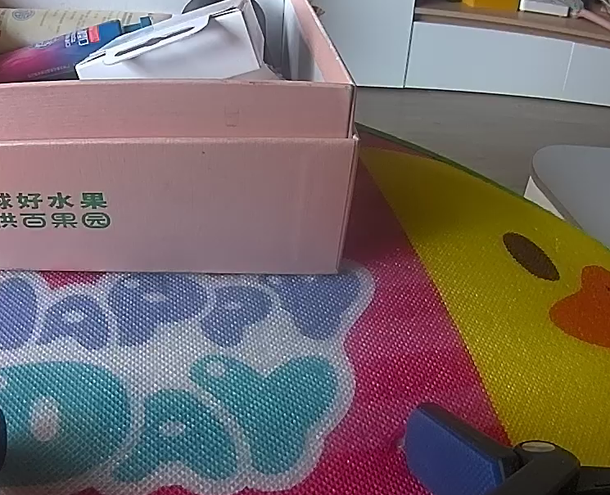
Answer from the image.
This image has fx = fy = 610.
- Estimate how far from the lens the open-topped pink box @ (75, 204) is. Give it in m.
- 0.178 meters
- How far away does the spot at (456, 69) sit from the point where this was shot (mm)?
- 1786 millimeters
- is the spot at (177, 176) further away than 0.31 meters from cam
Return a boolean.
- False
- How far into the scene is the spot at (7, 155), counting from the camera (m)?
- 0.165 meters
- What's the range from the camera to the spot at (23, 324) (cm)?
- 17.4 centimeters
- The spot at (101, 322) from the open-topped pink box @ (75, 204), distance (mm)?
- 38 millimeters
